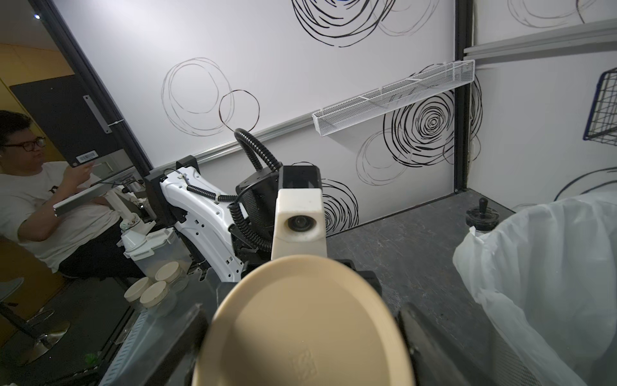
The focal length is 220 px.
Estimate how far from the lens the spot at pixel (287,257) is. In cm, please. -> roughly 9.3cm
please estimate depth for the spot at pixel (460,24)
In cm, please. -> roughly 60.9cm
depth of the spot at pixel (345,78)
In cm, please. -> roughly 64.7cm
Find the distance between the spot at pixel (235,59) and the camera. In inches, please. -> roughly 23.6in
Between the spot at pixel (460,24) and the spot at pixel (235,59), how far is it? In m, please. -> roughly 0.642m
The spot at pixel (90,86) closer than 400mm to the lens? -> no
